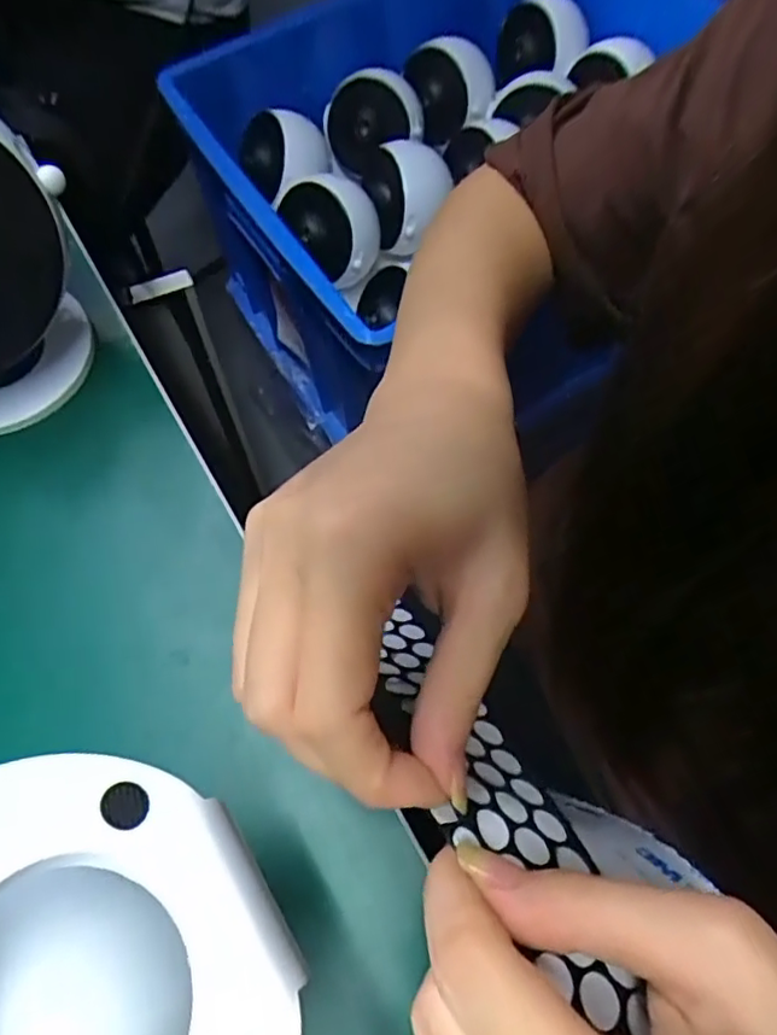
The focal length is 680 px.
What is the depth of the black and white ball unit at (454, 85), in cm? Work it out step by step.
Opposite edges: (424, 42), (453, 136)
Physical size ≈ 11.8 cm
Apparent size = √((453 − 424)² + (136 − 42)²) = 98 px
Distance = focal length × physical size / apparent size = 680 × 11.8 / 98 = 81.9 cm
